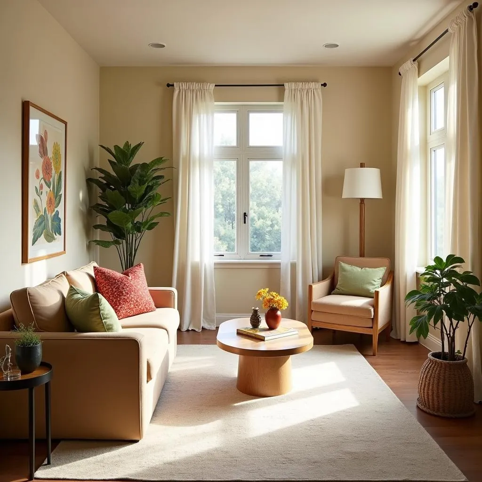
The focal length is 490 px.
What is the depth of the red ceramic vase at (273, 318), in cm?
360.9
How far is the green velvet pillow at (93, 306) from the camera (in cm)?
286.1
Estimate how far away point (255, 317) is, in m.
3.660
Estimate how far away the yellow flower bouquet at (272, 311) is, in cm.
362.3
